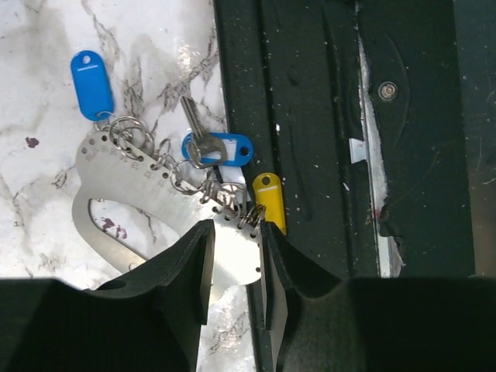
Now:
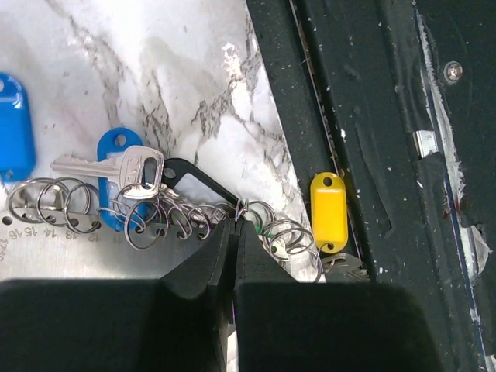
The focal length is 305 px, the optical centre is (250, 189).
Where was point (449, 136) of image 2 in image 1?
[378, 147]
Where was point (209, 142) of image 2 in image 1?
[168, 114]
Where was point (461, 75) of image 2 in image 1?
[396, 95]
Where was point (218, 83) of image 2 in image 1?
[182, 72]
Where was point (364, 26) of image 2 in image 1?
[310, 43]
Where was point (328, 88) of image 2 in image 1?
[271, 89]
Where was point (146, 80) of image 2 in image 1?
[133, 63]
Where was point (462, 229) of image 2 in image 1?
[380, 237]
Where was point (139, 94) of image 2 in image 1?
[126, 72]
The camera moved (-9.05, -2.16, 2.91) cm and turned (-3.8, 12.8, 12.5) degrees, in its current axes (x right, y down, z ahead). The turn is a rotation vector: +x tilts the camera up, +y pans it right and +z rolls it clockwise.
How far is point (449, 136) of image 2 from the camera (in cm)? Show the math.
In image 1: (378, 147)
Lens distortion: small
Corrected for the turn = (378, 147) rotated by (3.8, -12.8, -12.5) degrees = (292, 111)
Disparity in x = 292 − 449 = -157 px
Pixels from centre = 292 − 250 = 42 px
Depth = (focal length × move right − pixels from centre × move ahead) / disparity = (305 × (-9.05) − 42 × 2.91) / (-157) = (-2760.25 − 122.22) / (-157) = -2882.47 / (-157) = 18.4 cm
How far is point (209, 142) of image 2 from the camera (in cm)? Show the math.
In image 1: (168, 114)
Lens distortion: small
Corrected for the turn = (168, 114) rotated by (3.8, -12.8, -12.5) degrees = (68, 114)
Disparity in x = 68 − 209 = -141 px
Pixels from centre = 68 − 250 = -182 px
Depth = (focal length × move right − pixels from centre × move ahead) / disparity = (305 × (-9.05) − (-182) × 2.91) / (-141) = (-2760.25 − (-529.62)) / (-141) = -2230.63 / (-141) = 15.8 cm
